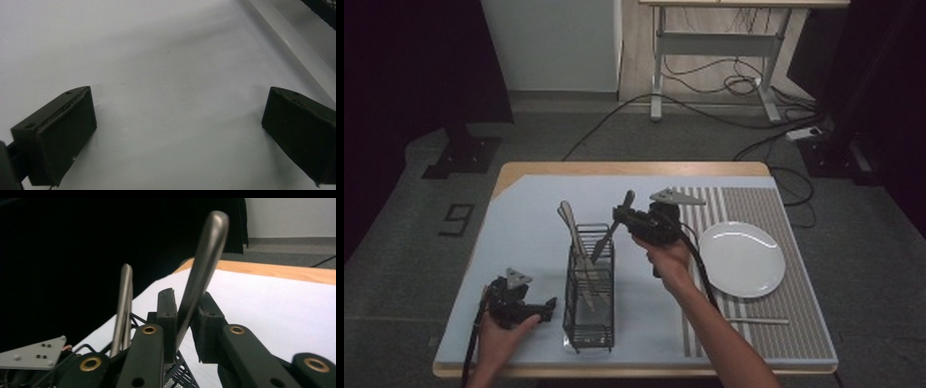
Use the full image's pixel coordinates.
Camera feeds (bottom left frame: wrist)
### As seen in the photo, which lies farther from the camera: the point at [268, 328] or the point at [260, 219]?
the point at [260, 219]

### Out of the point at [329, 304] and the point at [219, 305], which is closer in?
the point at [329, 304]

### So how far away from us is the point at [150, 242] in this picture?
132 cm

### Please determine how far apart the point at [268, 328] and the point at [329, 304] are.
10 cm

